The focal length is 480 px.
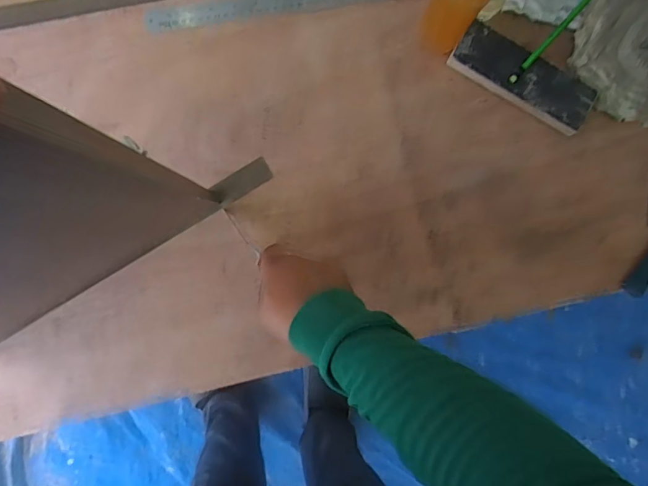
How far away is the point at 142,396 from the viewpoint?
558mm

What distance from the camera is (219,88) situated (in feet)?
1.856

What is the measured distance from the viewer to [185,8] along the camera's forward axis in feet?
1.877

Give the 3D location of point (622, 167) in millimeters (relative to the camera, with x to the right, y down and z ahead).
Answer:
(372, -94, 597)

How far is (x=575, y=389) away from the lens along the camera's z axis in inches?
49.25

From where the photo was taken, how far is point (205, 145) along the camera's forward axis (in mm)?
568

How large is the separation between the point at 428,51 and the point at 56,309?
1.749 ft

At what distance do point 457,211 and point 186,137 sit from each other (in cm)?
33.7

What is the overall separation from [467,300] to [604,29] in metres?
0.365

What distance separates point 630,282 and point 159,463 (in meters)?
1.096

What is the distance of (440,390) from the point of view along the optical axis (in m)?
0.342

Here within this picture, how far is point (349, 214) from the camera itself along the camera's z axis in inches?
22.59

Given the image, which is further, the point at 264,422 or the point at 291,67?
the point at 264,422

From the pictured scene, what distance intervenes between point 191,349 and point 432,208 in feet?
1.092

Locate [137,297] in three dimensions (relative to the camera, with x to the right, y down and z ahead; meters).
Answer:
(-0.217, 0.063, 0.558)

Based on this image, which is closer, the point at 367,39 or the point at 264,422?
the point at 367,39

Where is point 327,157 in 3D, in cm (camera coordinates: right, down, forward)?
(0.4, -10.2, 57.1)

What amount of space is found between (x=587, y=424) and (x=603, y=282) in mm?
862

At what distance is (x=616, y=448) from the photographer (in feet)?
4.140

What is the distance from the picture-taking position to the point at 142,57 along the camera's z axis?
1.863ft

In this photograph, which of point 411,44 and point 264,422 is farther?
point 264,422
